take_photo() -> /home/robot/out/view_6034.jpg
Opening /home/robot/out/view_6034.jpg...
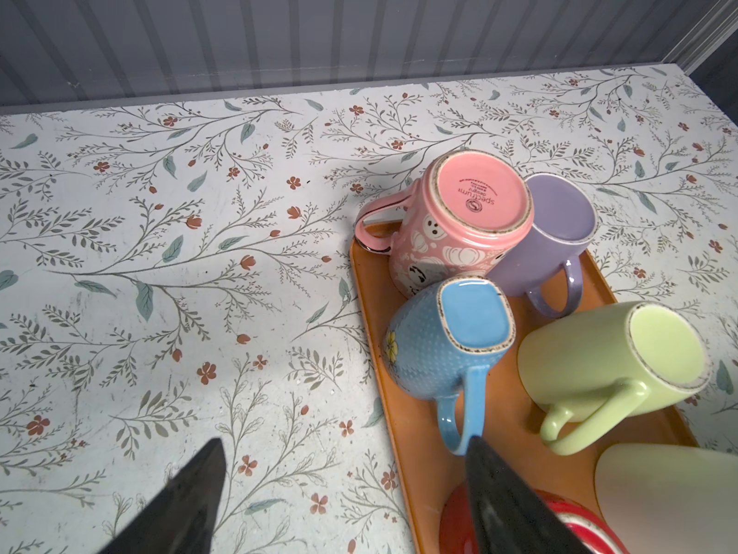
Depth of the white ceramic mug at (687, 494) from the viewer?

21.1 cm

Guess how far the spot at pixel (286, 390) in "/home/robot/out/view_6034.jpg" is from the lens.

26.6 cm

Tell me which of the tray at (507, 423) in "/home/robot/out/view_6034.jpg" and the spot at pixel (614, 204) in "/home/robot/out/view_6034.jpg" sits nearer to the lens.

the tray at (507, 423) in "/home/robot/out/view_6034.jpg"

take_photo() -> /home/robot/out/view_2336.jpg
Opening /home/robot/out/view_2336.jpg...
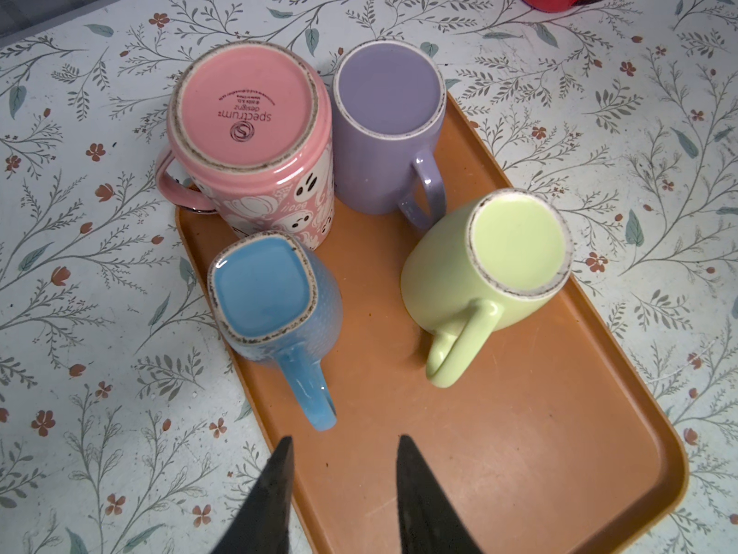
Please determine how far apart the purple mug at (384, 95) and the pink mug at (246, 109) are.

9.0 cm

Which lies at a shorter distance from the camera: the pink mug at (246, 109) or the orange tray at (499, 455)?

the pink mug

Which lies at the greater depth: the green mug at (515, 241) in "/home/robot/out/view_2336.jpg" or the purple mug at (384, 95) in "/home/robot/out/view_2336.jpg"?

the purple mug

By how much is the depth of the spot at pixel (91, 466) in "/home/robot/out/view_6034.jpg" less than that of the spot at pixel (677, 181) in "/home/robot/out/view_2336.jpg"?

10.0 cm

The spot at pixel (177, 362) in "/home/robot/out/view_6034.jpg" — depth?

25.9 cm

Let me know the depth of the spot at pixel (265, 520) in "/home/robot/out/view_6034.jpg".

22.8 cm

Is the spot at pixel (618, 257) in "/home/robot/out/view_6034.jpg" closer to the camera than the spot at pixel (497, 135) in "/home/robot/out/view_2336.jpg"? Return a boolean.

false

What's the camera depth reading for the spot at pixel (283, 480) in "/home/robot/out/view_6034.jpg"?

24.0 cm

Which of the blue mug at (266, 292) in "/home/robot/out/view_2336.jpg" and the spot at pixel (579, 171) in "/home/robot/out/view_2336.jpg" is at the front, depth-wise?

the blue mug at (266, 292) in "/home/robot/out/view_2336.jpg"

